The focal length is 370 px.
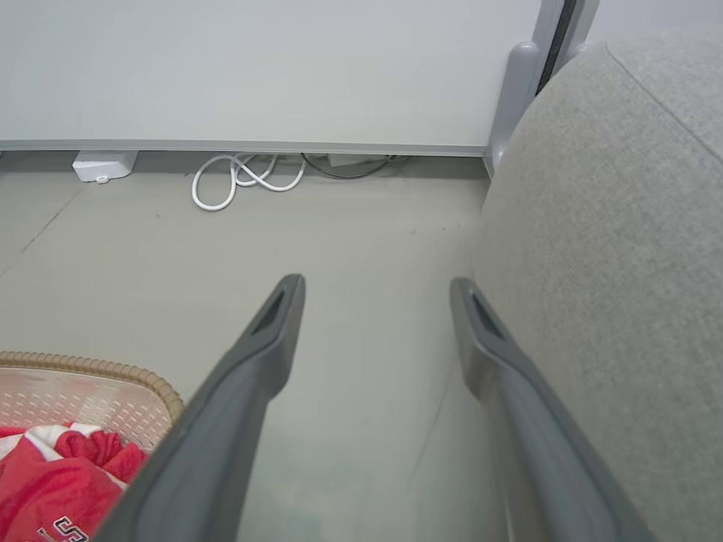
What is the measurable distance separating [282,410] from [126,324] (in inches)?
9.77

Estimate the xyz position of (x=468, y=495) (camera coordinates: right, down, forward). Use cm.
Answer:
(10.4, 22.0, 35.1)

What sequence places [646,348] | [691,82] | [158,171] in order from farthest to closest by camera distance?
[158,171], [691,82], [646,348]

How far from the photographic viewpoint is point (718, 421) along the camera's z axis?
0.101 meters

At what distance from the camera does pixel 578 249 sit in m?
0.181

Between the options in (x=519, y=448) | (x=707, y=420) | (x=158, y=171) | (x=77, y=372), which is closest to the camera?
(x=519, y=448)

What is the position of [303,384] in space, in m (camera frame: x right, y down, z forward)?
(-0.068, 0.132, 0.432)

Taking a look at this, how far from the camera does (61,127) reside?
626mm

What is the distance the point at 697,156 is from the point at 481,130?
483mm

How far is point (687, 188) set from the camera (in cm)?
13.6

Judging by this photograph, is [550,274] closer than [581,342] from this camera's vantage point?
No

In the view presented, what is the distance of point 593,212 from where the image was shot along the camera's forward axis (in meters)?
0.176

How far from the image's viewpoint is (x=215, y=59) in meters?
0.527

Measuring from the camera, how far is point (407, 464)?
37.3 cm

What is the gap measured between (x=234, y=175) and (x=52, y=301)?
13.27 inches

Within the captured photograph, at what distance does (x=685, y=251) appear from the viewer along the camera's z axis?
0.127 meters

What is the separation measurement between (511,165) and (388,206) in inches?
13.64

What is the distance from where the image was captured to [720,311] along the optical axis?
110 millimetres

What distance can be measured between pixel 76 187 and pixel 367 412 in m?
0.671

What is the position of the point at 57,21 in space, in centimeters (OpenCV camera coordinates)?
(-41.9, -34.4, 49.8)

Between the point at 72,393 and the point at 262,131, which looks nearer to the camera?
the point at 72,393

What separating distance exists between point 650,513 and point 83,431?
16.29 inches

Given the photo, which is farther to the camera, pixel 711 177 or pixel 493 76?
pixel 493 76
